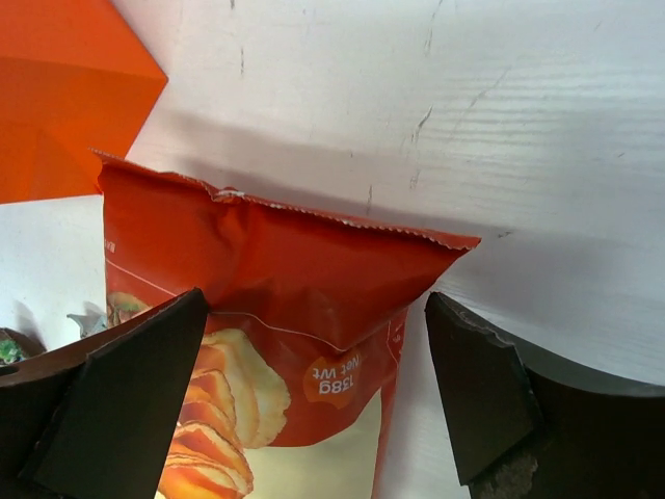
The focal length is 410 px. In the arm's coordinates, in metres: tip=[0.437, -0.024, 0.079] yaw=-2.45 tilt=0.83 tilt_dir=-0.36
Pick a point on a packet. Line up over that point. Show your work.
Packet: at (310, 290)
Spot straight below the gripper: (315, 300)
Offset right in the image ≈ 0.000 m
Offset up in the image ≈ 0.004 m
Image right, in the arm's axes = (cos(yaw), sin(yaw)) = (cos(-2.45), sin(-2.45)) = (-0.770, -0.638)
Image up, in the arm's axes = (-sin(yaw), cos(yaw)) = (0.638, -0.770)
Move = offset right × image right + offset up × image up = 0.000 × (-0.770, -0.638) + 0.004 × (0.638, -0.770) = (0.003, -0.003) m
New position = tip + move = (0.437, -0.024) + (0.003, -0.003) = (0.440, -0.027) m
Distance to move = √(0.003² + (-0.003)²) = 0.004 m
Lined up before moving (within 0.02 m)? 0.004 < 0.02, so yes
